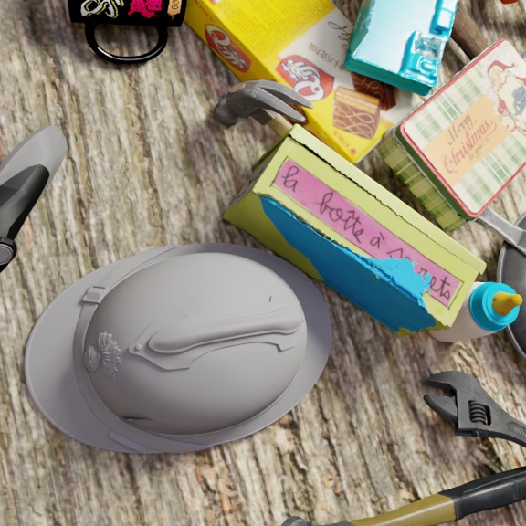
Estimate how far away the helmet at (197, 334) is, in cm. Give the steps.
Opposite edges: (25, 348), (331, 348)
Actual span ≈ 25.7 cm
Apparent span = 331 - 25 = 306 px
Focal length ≈ 840 px
Distance = focal length * actual span / apparent span = 840 * 25.7 / 306 = 70.5 cm
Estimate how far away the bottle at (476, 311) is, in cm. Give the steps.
Opposite edges: (506, 284), (451, 343)
Actual span ≈ 7.6 cm
Apparent span = sqrt((506 - 451)^2 + (343 - 284)^2) = 81 px
Distance = focal length * actual span / apparent span = 840 * 7.6 / 81 = 78.8 cm
